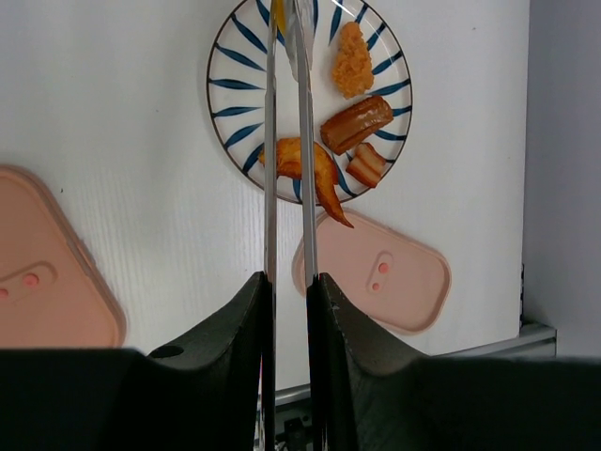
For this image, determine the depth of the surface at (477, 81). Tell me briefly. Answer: Estimated at 41.3 cm.
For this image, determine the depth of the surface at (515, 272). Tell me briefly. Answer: Estimated at 46.3 cm.
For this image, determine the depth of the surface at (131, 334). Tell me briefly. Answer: Estimated at 32.5 cm.
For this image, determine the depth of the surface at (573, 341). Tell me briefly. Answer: Estimated at 47.4 cm.
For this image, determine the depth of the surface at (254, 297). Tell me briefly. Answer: Estimated at 11.3 cm.
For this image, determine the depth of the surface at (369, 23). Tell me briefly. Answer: Estimated at 35.4 cm.
